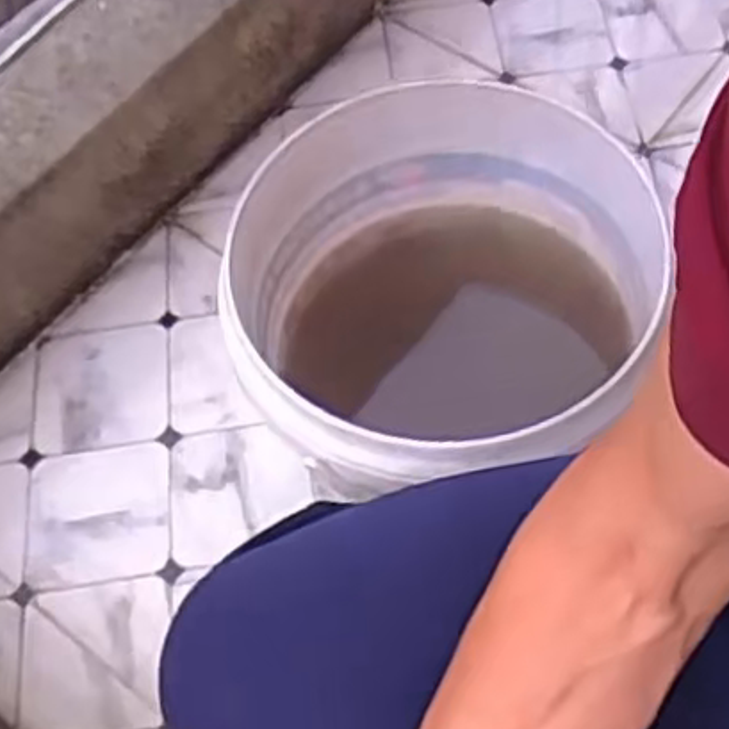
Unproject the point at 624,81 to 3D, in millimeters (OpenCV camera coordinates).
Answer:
(233, -253, 989)

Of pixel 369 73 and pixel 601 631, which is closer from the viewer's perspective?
pixel 601 631

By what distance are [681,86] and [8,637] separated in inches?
27.58

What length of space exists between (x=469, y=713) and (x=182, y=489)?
49.3 centimetres

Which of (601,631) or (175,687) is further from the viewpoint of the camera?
(175,687)

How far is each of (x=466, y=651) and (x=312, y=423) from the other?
0.218 metres

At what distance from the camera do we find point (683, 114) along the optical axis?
3.175 ft

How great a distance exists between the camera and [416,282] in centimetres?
90.6

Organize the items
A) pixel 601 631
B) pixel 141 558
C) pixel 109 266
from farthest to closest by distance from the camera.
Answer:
pixel 109 266
pixel 141 558
pixel 601 631

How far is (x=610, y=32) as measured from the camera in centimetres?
101.0

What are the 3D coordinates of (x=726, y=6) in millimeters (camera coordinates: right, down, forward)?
(337, -334, 1020)

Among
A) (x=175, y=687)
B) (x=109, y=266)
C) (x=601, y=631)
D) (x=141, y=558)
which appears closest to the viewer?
(x=601, y=631)

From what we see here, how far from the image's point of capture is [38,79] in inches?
34.56

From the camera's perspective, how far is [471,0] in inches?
41.25

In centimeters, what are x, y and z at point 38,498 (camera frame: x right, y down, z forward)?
(-24.2, 9.8, 87.8)

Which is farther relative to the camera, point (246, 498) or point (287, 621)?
point (246, 498)

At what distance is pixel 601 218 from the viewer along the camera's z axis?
732 millimetres

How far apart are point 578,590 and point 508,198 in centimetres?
45.4

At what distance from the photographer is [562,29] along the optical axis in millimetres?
1023

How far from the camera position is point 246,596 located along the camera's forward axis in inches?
22.25

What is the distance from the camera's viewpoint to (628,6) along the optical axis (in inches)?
40.40

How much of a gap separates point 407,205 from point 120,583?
0.338 m

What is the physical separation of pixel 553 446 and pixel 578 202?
0.712ft
